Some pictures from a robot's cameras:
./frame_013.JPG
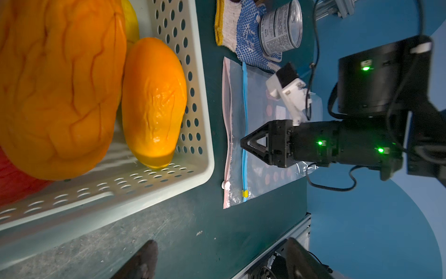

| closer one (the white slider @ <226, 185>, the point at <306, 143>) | the point at <306, 143> |
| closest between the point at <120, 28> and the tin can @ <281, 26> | the point at <120, 28> |
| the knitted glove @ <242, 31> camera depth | 11.9 in |
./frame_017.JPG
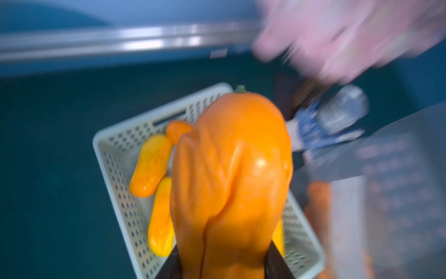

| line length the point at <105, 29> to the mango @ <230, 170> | 16.2 in |
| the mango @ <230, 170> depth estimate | 2.4 in |
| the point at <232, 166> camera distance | 2.4 in |
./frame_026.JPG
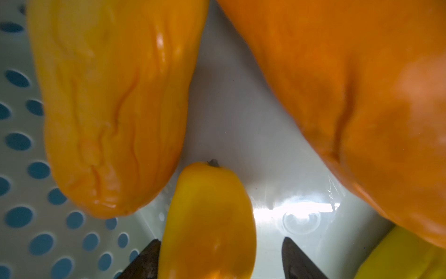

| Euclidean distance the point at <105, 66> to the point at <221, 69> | 2.2 in |
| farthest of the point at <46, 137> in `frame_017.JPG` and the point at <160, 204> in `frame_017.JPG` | the point at <46, 137> in `frame_017.JPG` |
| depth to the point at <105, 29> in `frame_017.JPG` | 12.8 in |
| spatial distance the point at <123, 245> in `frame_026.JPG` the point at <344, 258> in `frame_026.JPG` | 6.2 in |
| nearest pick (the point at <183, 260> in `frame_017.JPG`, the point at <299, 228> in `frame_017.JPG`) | the point at <183, 260> in `frame_017.JPG` |
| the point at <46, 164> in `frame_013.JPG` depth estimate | 3.4 in |
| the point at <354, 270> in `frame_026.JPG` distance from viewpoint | 4.4 in |
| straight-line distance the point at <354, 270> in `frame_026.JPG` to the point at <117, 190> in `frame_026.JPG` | 6.5 in |
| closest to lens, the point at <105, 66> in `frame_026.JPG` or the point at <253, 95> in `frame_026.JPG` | the point at <105, 66> in `frame_026.JPG` |
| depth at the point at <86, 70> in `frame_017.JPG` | 14.1 in |
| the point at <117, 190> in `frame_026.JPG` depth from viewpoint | 2.5 in |
